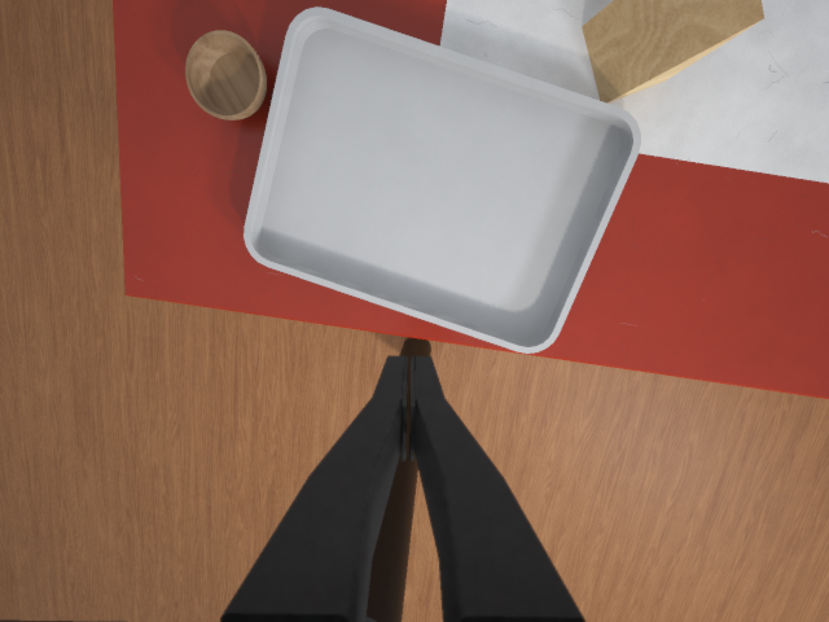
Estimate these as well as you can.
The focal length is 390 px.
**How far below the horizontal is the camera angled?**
76 deg.

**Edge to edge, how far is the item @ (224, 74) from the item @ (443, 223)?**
0.9 cm.

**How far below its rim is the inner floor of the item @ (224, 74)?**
1.6 cm.

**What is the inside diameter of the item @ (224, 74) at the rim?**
4.9 cm.

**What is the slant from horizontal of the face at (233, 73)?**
0 deg.

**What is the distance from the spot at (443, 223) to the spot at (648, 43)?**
15.7 cm.

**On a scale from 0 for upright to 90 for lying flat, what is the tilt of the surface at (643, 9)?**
27 deg.

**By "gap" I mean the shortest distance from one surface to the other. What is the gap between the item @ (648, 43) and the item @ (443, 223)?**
0.4 cm.

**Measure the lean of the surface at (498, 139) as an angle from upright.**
90 deg.

